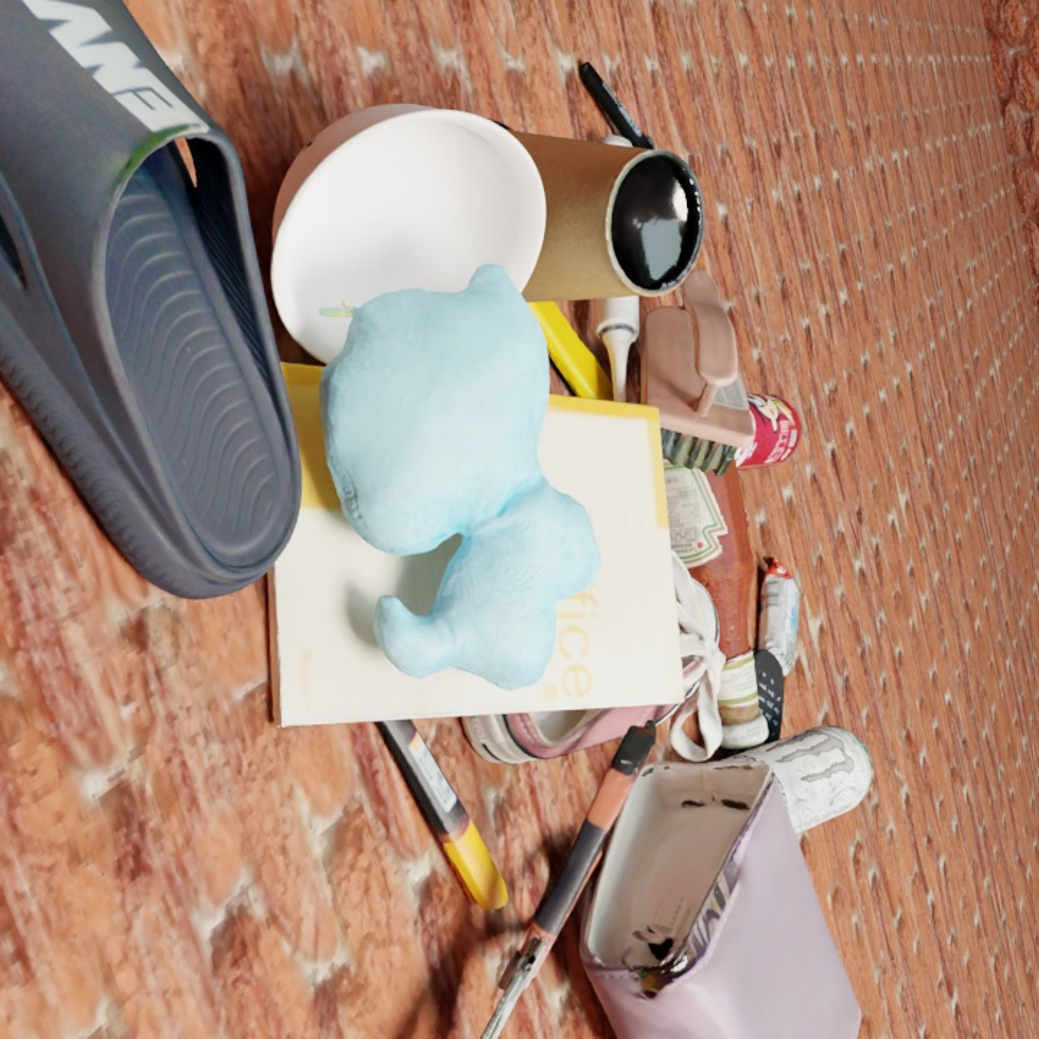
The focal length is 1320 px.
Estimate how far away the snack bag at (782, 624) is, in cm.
96.6
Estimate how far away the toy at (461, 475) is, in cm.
52.9
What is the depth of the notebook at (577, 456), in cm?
57.0
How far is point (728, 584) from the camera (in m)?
0.80
